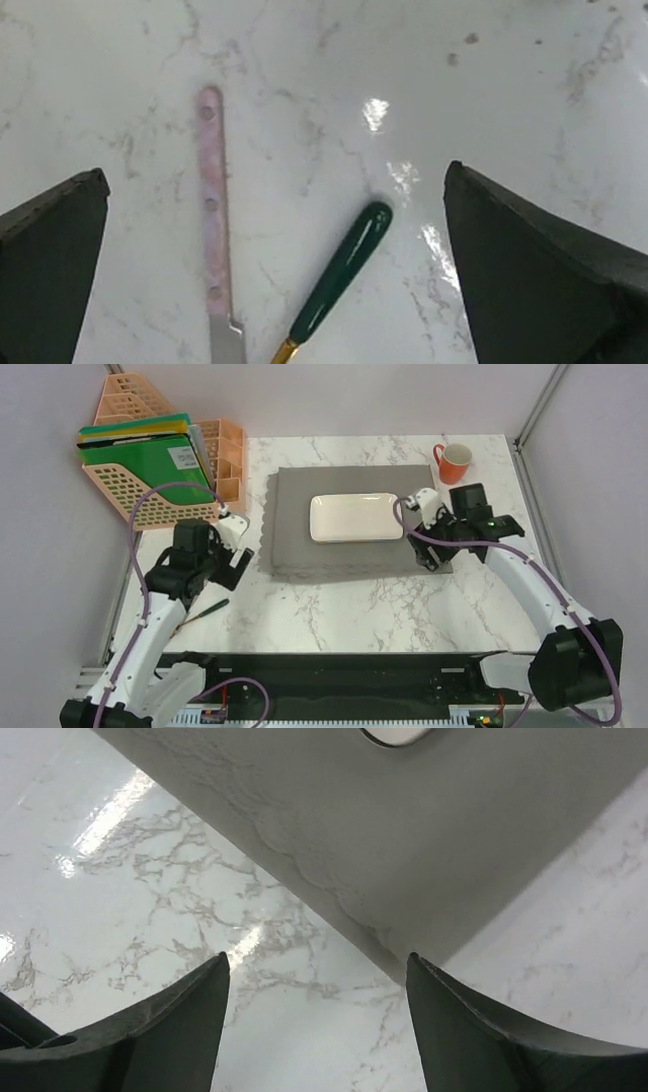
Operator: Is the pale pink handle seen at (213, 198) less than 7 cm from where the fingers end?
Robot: no
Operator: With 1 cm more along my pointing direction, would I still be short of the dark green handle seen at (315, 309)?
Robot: yes
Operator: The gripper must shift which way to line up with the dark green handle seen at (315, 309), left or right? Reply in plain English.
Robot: To bring the tool in line with the dark green handle seen at (315, 309), nudge it right.
